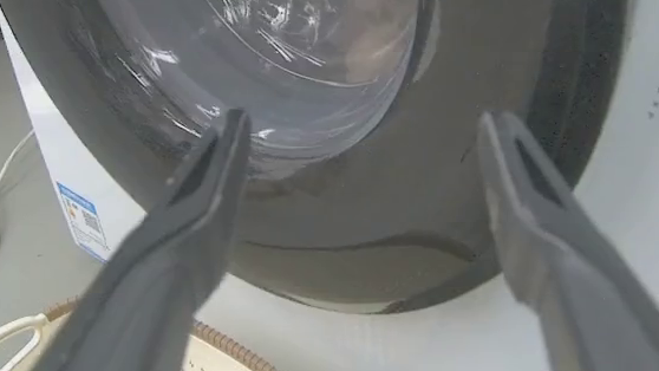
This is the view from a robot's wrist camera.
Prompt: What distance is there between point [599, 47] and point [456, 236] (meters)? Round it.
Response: 0.13m

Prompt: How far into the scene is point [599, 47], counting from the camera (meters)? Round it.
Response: 0.21m

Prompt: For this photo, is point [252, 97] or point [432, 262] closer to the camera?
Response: point [432, 262]

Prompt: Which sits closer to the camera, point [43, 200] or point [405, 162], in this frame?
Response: point [405, 162]

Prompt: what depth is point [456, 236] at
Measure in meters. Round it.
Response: 0.31m

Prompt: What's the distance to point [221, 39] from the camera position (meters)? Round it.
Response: 0.45m

